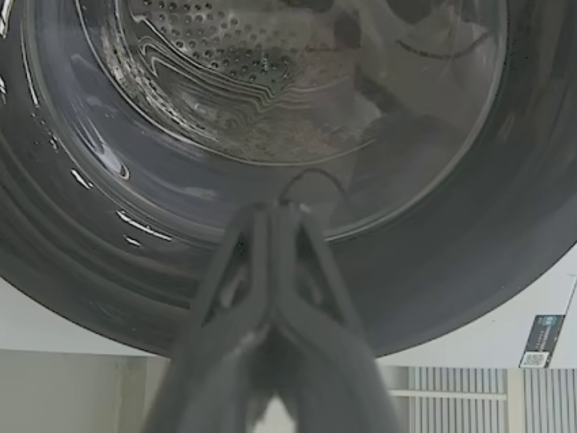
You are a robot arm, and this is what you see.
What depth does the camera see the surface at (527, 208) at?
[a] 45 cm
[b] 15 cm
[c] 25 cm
[a] 45 cm
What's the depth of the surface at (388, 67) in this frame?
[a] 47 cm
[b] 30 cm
[a] 47 cm
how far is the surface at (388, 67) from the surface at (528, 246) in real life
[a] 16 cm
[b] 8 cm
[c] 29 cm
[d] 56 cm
[a] 16 cm
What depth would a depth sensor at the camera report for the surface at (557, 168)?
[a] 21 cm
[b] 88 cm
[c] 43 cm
[c] 43 cm
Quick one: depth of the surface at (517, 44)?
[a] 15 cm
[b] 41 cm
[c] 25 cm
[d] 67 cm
[b] 41 cm
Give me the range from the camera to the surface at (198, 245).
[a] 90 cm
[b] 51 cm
[b] 51 cm
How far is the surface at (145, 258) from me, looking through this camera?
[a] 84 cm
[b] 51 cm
[b] 51 cm
